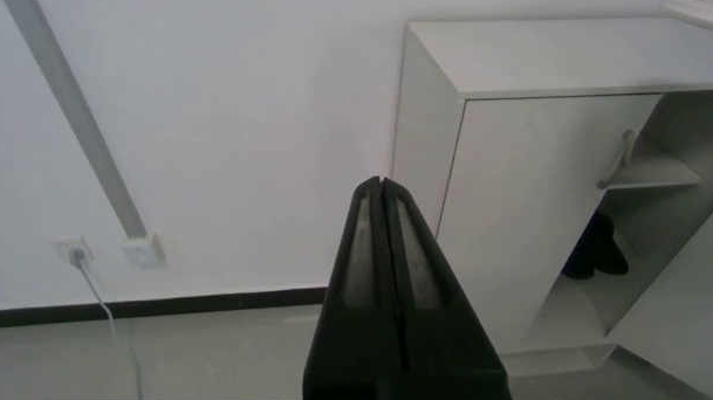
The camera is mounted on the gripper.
<question>Estimate the distance between the camera and pixel 217,102.</question>
<answer>That's 71.9 centimeters.</answer>
<question>Give me the range from the camera to pixel 146,385.</question>
<answer>Approximately 98.6 centimeters.</answer>
<question>What's the z-distance of pixel 218,304 from the camera?</question>
<answer>It's about 110.8 centimeters away.</answer>
